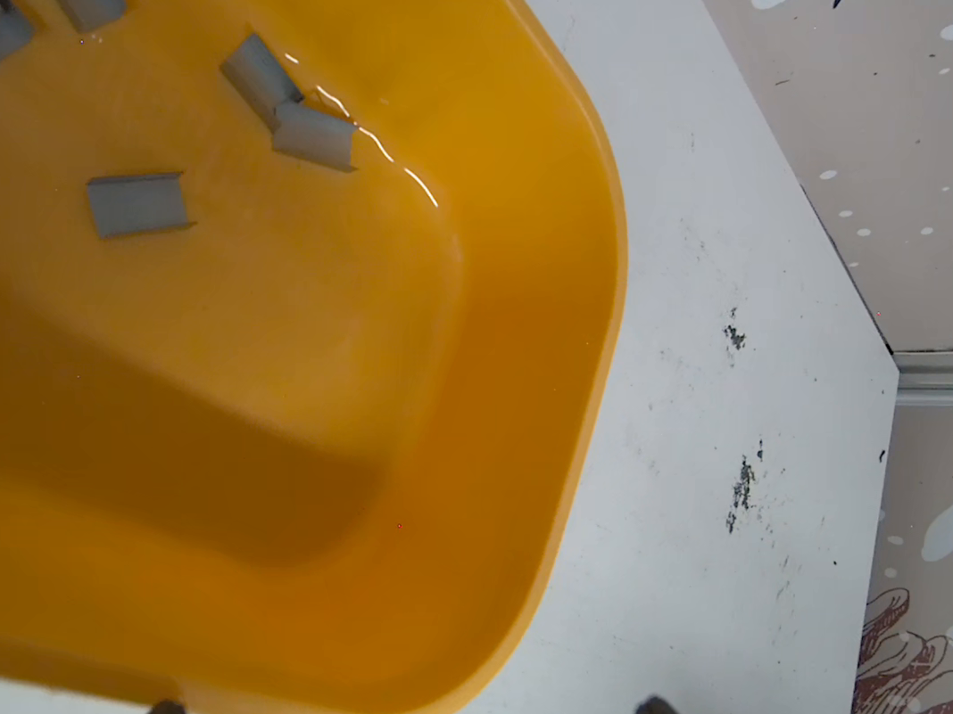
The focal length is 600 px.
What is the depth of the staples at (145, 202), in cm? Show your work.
Real span ≈ 2.2 cm
Edge pixels: (91, 210), (182, 197)
Span in the image = √((182 − 91)² + (210 − 197)²) = 92 px
Distance = focal length × real span / span in the image = 600 × 2.2 / 92 = 14.3 cm
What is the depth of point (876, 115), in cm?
40.9
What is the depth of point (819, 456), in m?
0.46
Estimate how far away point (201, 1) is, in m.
0.16
